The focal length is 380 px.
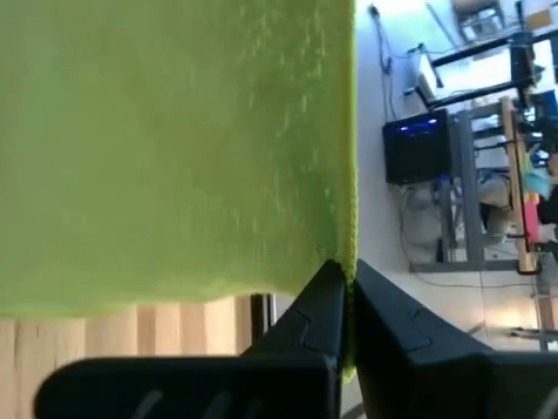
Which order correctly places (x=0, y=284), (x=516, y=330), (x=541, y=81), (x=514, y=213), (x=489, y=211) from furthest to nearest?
(x=516, y=330) → (x=541, y=81) → (x=489, y=211) → (x=514, y=213) → (x=0, y=284)

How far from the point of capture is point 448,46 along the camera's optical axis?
3912 mm

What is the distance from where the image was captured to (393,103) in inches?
118.30

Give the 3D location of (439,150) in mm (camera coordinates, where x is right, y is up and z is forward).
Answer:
(1161, 424, 2653)

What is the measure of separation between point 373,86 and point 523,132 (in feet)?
3.821

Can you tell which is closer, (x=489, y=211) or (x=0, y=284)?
(x=0, y=284)

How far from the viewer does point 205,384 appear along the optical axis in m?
0.035

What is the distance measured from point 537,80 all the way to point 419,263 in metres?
1.847

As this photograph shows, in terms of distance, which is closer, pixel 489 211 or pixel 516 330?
pixel 489 211

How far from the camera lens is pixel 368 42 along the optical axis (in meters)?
2.787

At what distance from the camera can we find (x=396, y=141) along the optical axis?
9.113 ft

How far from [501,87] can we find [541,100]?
1.461ft

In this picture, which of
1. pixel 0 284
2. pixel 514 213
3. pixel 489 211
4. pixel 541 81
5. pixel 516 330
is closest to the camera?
pixel 0 284

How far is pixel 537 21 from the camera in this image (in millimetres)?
3283

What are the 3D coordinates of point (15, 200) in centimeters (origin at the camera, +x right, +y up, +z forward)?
(-17.8, 0.6, 27.1)

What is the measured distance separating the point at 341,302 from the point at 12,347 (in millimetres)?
293

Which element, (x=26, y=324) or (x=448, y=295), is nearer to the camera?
(x=26, y=324)

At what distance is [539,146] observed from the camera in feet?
9.438

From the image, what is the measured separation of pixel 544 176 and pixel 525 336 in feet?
5.677

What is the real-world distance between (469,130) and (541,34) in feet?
5.337

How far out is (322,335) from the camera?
0.207ft

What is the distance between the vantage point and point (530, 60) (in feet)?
9.439

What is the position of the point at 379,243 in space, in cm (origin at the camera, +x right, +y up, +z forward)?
(69.7, -23.6, 257.5)
